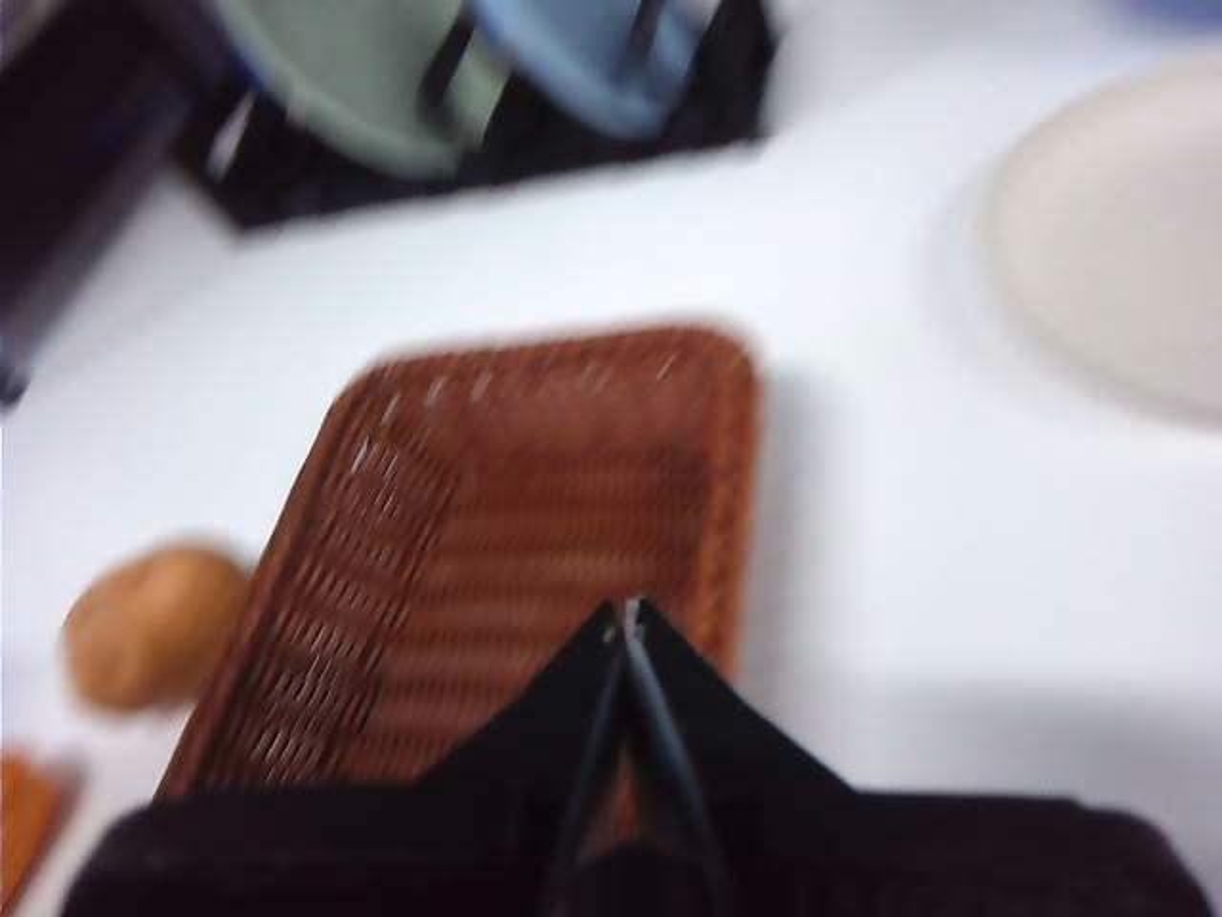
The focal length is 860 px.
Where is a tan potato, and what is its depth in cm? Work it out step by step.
Position in the image: (146, 631)
Edge pixels: (113, 708), (183, 545)
Span in the image = √((183 − 113)² + (708 − 545)²) = 177 px
True span ≈ 7.0 cm
Distance from the camera = focal length × true span ÷ span in the image = 860 × 7.0 ÷ 177 = 34.0 cm
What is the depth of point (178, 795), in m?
0.287
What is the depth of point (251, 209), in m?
0.620
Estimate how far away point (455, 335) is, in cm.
49.2
